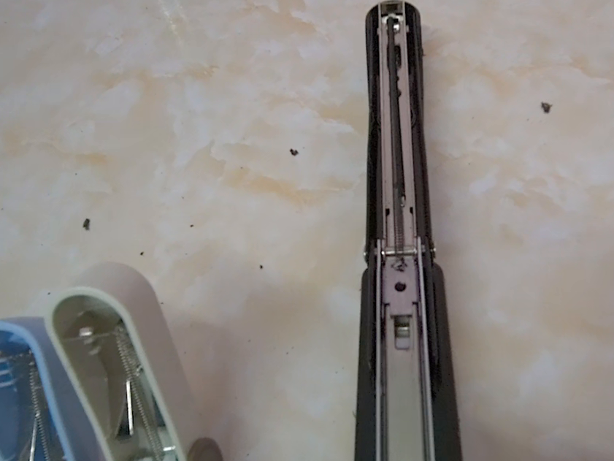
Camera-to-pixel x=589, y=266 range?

17.4 cm

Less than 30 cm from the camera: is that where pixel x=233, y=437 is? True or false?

True

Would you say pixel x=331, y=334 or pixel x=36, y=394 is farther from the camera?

Pixel x=331, y=334

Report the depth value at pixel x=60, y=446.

15.8 cm

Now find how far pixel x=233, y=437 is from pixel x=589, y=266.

14.4 cm

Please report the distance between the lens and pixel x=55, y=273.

23.7 cm

